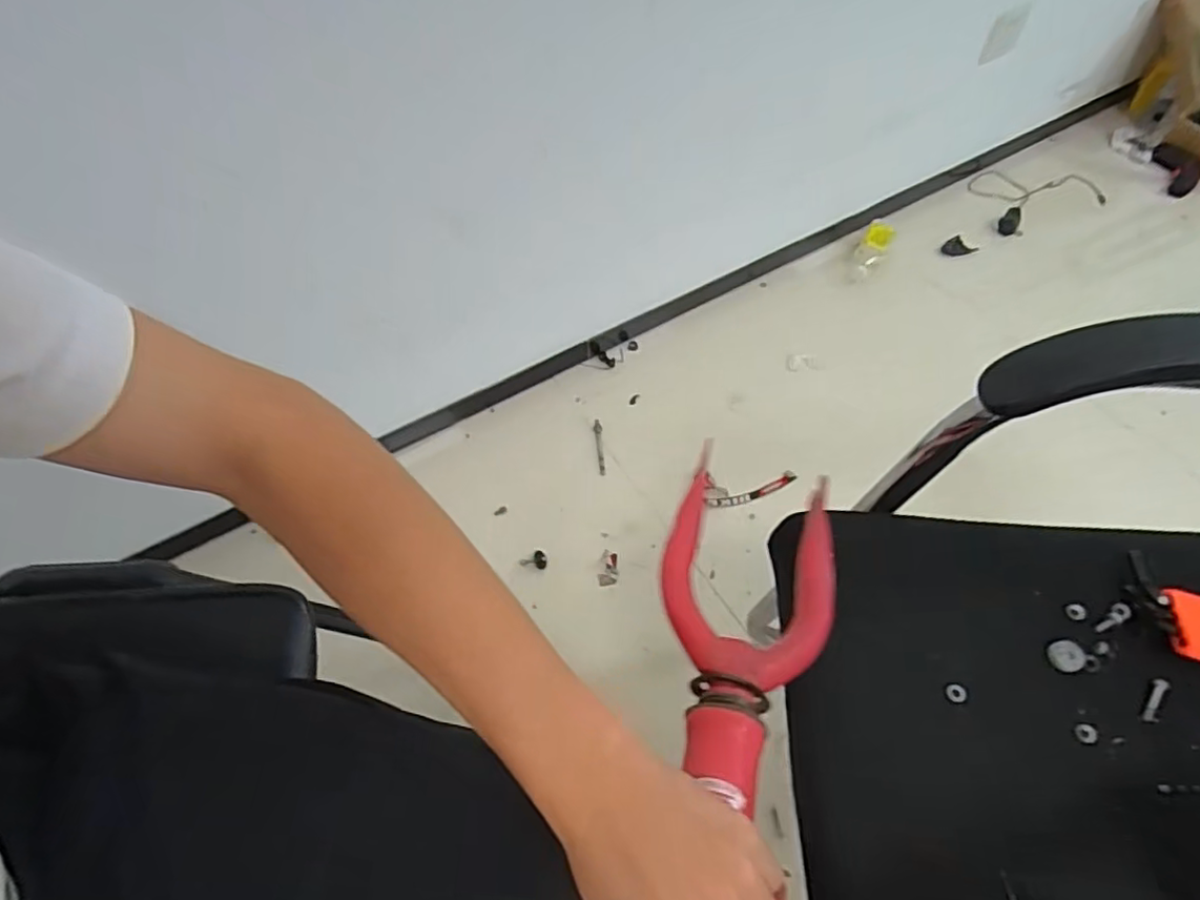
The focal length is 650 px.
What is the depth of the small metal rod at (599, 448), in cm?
114.2
